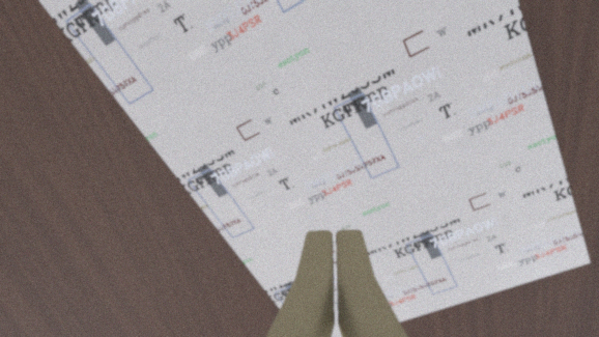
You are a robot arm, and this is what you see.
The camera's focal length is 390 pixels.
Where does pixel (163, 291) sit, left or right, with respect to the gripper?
left
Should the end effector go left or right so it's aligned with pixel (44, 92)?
left
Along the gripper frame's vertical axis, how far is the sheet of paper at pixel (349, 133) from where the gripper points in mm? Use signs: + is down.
-3
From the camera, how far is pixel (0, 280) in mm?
293
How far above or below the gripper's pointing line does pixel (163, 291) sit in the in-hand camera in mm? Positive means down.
+125
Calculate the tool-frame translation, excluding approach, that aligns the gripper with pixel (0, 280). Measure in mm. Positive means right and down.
[-252, +121]
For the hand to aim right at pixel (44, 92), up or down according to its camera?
up
